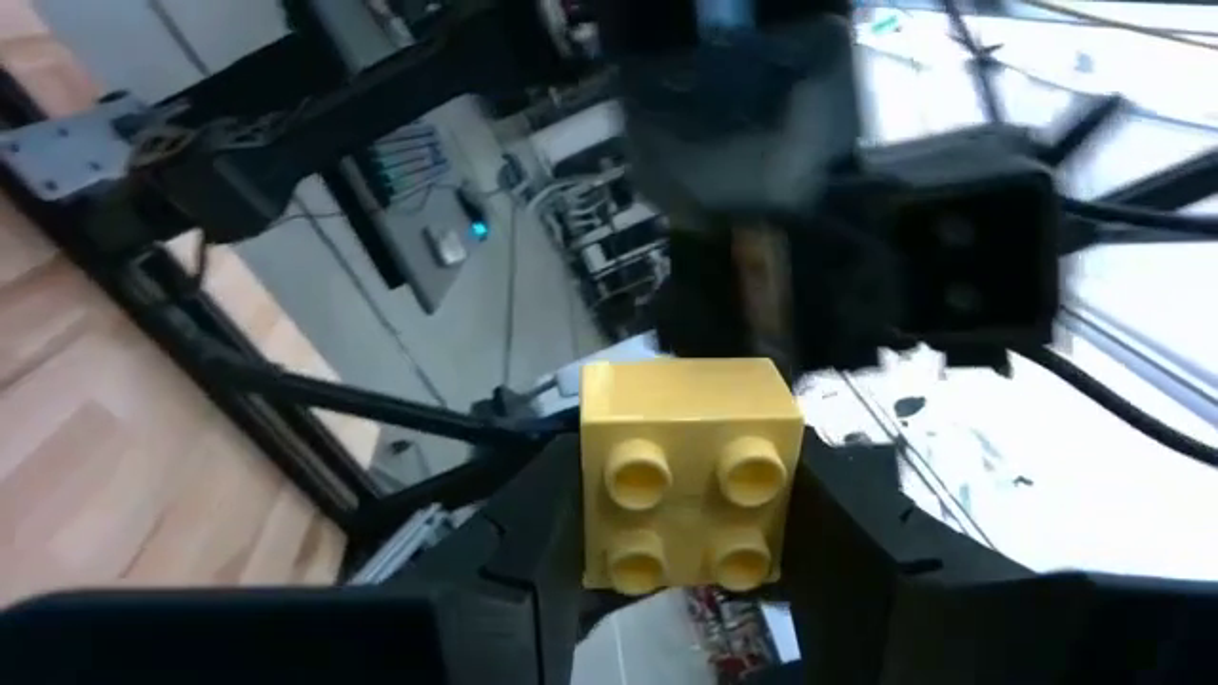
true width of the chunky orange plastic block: 2.9 centimetres
